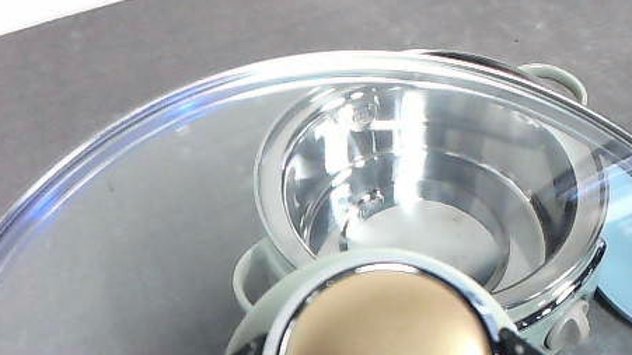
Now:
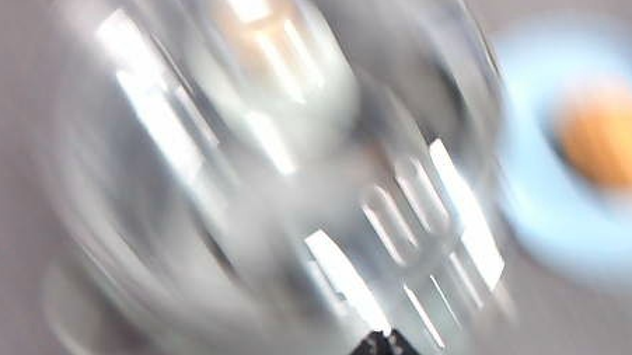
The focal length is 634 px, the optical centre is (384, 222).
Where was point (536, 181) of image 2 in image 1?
out of view
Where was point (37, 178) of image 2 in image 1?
[215, 195]
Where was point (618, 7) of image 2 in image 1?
out of view
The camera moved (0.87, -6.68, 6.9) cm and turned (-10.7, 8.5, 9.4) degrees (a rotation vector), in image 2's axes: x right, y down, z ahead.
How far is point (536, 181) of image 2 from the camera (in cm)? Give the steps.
Match in image 1: out of view, so can't triangulate
Estimated depth ≈ 48.4 cm
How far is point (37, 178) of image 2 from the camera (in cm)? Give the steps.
Match in image 1: (215, 195)
Lens distortion: small
Corrected for the turn = (215, 195) rotated by (10.7, -8.5, -9.4) degrees = (92, 108)
Parallax in y = 108 - 178 = -70 px
Pixels from centre = 108 - 222 = -114 px
Depth = (focal length × move down - pixels from centre × move ahead) / parallax = (634 × (-6.68) - (-114) × 6.9) / (-70) = (-4235.12 - (-786.6)) / (-70) = -3448.52 / (-70) = 49.3 cm
